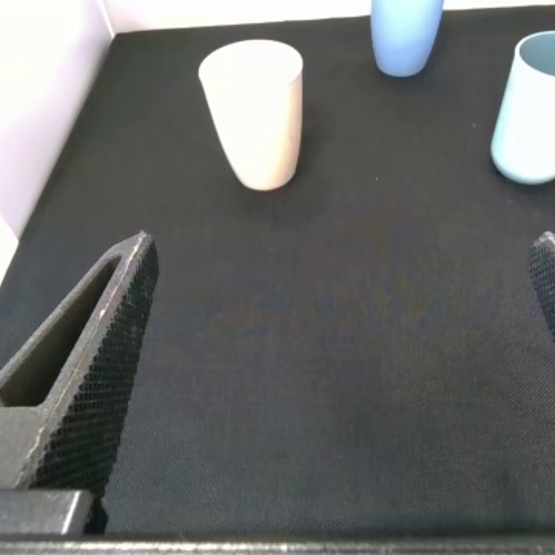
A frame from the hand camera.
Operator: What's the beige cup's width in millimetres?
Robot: A grasp on the beige cup requires a jaw opening of about 71 millimetres.
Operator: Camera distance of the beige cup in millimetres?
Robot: From the viewpoint of this photo, the beige cup is 366 millimetres away.
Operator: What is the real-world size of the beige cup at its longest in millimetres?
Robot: The maximum extent of the beige cup is roughly 116 millimetres.
